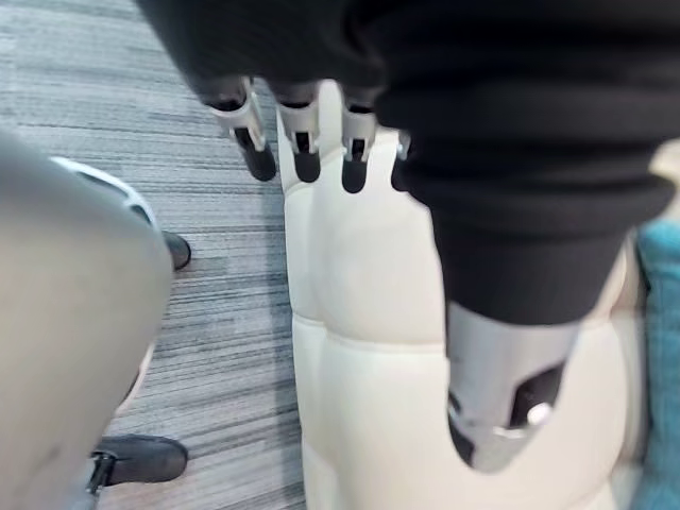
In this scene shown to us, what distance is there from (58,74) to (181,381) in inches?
19.98

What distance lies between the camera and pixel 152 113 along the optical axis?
0.521 metres

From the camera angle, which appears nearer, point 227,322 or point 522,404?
point 522,404

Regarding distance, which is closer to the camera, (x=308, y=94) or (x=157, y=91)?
(x=308, y=94)

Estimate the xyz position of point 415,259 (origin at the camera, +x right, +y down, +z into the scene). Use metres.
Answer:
(0.056, -0.004, 0.266)

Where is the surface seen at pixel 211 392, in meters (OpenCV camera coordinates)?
(-0.229, 0.214, 0.536)

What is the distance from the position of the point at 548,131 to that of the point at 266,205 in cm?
57.6

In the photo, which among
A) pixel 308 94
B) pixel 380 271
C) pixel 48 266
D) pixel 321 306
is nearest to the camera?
pixel 308 94

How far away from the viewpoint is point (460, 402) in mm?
70

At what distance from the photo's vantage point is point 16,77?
458 millimetres

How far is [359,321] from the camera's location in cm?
29.1

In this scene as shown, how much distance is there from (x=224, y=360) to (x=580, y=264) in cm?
57.8

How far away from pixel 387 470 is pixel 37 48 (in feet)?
2.413

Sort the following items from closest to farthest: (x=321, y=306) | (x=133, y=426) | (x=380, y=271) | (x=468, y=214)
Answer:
1. (x=468, y=214)
2. (x=380, y=271)
3. (x=321, y=306)
4. (x=133, y=426)

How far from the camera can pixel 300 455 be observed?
0.584 meters

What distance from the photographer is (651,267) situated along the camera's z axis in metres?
0.352

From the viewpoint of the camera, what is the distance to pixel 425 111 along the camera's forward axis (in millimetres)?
48

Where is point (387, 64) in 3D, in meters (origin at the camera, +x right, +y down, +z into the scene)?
(0.006, -0.030, 0.048)

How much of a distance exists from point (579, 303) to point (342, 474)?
35.6 cm

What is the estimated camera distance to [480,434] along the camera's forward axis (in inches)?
2.73

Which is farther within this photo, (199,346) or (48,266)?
(199,346)

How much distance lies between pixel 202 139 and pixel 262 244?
0.667 ft

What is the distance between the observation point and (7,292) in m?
0.114
